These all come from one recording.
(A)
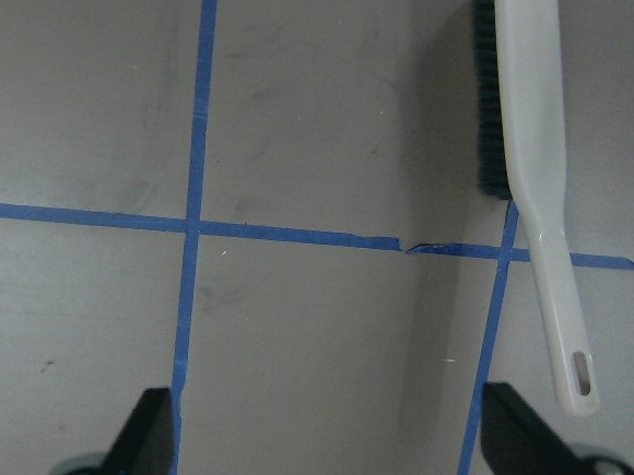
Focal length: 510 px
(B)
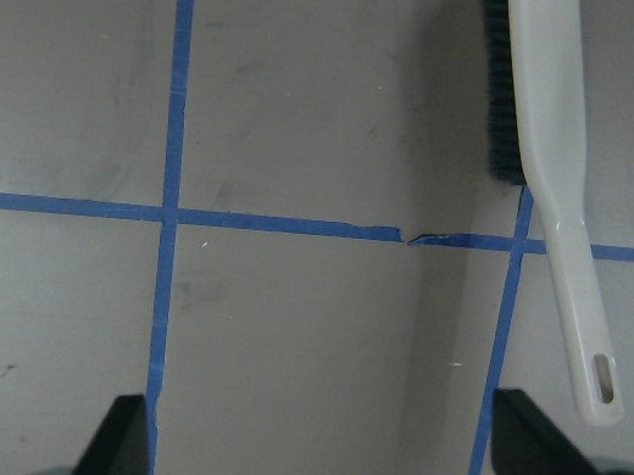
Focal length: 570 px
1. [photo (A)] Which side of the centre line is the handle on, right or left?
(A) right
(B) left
(A)
